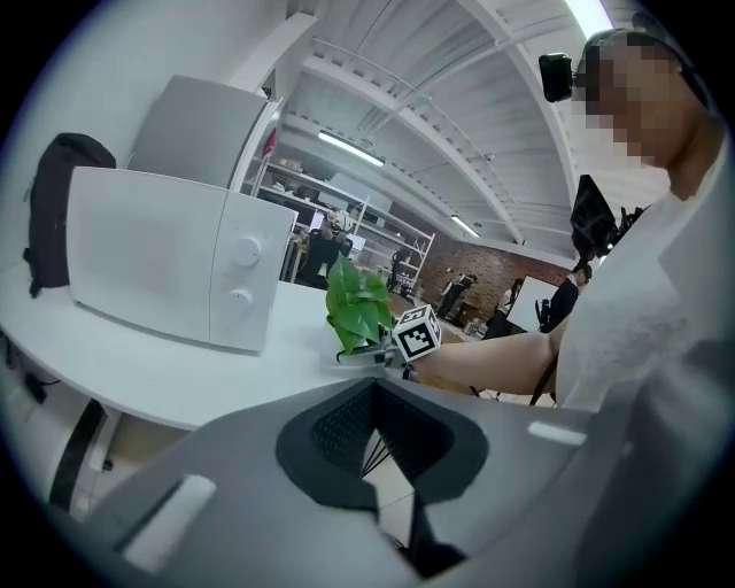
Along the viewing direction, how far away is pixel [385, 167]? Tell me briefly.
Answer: Depth: 315 cm.
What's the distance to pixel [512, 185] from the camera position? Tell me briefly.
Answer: It's 206 cm away.
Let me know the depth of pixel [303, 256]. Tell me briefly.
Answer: Somewhere near 218 cm.
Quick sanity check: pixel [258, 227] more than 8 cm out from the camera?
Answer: yes
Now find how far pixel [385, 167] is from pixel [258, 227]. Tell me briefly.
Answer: approx 393 cm
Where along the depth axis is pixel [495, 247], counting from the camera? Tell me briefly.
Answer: Approximately 404 cm.
